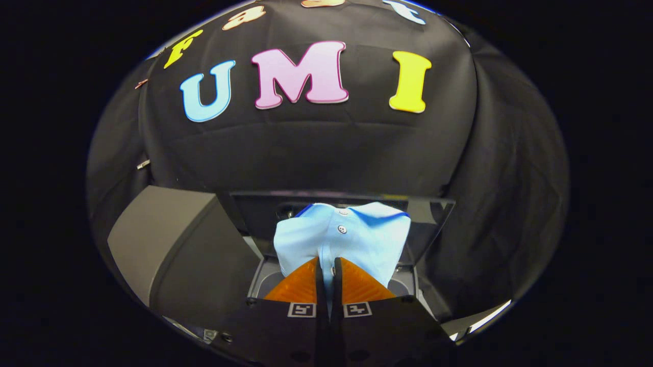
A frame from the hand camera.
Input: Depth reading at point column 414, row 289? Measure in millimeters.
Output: 257 millimetres.
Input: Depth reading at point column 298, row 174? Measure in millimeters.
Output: 711 millimetres.
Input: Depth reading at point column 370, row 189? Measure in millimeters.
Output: 746 millimetres.
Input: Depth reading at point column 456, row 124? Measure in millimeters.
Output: 493 millimetres.
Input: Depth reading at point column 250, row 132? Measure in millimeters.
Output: 589 millimetres.
